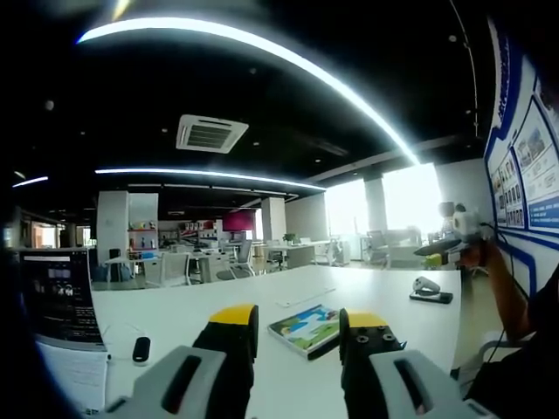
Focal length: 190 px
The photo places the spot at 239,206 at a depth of 553 cm.
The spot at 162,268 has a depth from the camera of 152 cm.
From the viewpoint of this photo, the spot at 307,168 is 449 cm away.
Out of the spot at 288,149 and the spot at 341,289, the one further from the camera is the spot at 288,149.
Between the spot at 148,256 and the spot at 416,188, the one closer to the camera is the spot at 148,256.
